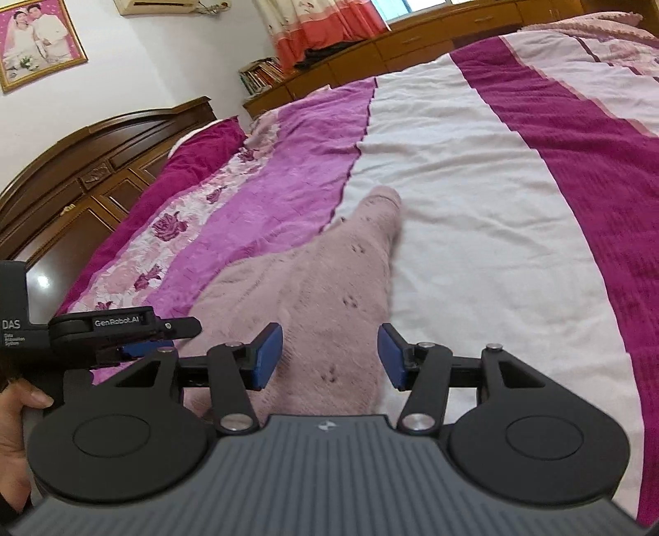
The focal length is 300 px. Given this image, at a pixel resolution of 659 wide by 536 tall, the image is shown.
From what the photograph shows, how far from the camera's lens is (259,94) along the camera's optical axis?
7.566 ft

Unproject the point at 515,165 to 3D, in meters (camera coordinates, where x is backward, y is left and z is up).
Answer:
(-0.303, -0.220, 0.109)

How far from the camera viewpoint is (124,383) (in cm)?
6.6

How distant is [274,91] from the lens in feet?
7.405

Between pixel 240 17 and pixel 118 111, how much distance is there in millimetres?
1756

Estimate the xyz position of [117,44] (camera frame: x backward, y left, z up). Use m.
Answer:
(-1.232, 1.334, 1.346)

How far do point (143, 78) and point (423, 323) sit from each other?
210.9 cm

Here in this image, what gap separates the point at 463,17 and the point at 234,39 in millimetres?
2051

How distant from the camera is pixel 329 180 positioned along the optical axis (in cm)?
57.2

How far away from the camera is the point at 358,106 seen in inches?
33.52

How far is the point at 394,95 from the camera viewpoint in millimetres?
790

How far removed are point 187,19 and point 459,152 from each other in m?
2.773

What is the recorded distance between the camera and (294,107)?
1.147 m

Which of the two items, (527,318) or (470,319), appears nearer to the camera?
(527,318)

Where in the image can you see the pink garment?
(330,288)

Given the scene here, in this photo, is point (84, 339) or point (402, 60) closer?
point (84, 339)

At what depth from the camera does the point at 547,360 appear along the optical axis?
138 mm
